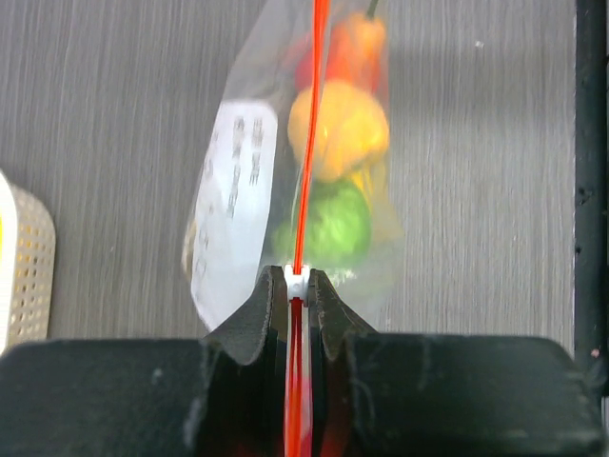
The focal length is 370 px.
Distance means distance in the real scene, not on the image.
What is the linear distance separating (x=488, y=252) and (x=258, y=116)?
278 millimetres

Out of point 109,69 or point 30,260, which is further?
point 109,69

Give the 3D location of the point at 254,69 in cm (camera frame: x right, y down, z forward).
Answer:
(-4.9, -15.6, 36.1)

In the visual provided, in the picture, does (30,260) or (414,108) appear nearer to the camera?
(30,260)

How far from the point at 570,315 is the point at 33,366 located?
0.421 meters

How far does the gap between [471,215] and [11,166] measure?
441mm

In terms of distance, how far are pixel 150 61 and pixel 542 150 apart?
1.287 feet

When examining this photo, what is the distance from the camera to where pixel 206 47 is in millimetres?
365

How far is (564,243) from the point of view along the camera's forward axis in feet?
1.153

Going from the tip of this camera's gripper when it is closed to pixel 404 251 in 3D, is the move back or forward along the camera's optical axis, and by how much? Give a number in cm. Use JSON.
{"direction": "forward", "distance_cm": 20.0}

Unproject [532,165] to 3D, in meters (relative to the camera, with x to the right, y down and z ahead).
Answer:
(0.219, -0.063, 0.358)

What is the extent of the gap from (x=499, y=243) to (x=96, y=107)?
408 millimetres

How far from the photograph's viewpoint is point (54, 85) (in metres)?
0.361

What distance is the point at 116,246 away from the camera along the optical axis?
1.143 feet

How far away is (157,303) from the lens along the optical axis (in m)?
0.344

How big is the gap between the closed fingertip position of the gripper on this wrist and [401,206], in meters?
0.228

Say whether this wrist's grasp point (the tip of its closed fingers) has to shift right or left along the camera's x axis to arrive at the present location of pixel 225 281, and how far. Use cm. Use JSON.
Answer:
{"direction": "left", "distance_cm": 3.3}

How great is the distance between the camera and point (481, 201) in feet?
1.163

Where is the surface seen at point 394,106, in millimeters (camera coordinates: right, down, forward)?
(86, -121, 361)

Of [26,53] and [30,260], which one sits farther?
[26,53]

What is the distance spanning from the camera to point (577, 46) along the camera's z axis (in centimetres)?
37.7

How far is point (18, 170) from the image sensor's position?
1.160 feet

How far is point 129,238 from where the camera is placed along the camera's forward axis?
34.9 centimetres

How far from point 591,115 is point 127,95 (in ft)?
1.520

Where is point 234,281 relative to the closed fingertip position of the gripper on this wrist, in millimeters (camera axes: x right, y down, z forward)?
(-29, 5, 21)
